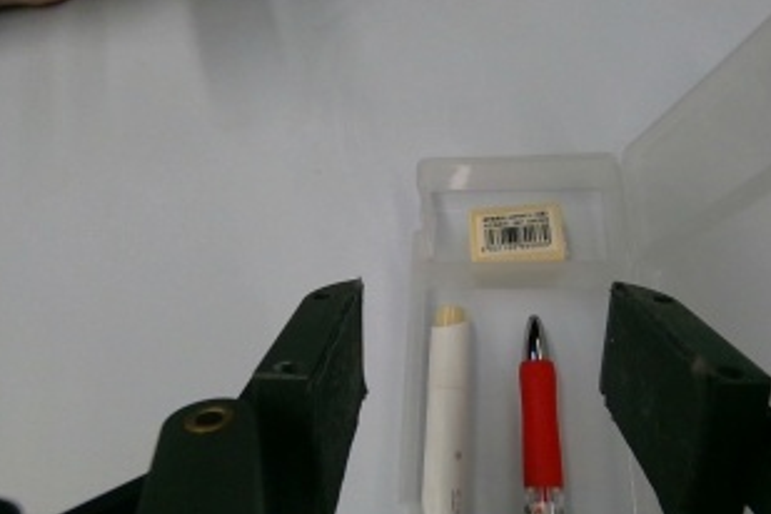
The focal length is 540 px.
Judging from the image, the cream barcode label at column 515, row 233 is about 0.03m long.
